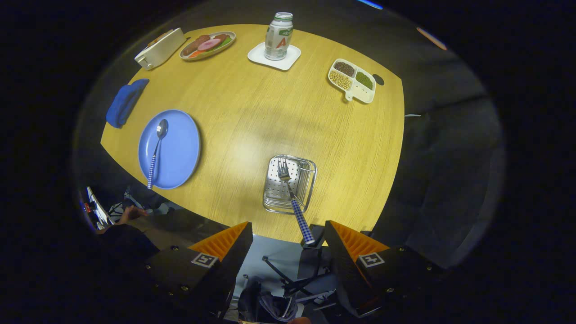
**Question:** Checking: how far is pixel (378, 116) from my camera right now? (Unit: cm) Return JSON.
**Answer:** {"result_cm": 35.3}

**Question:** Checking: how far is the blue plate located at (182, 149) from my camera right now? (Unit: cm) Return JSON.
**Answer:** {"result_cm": 27.3}

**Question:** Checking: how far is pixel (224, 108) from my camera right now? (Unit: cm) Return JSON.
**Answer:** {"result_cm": 29.3}

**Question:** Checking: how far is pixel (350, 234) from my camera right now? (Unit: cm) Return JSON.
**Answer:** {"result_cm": 10.9}

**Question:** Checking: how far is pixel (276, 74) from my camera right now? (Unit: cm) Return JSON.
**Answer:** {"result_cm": 31.1}

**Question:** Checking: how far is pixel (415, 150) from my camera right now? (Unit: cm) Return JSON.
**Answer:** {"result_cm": 43.5}

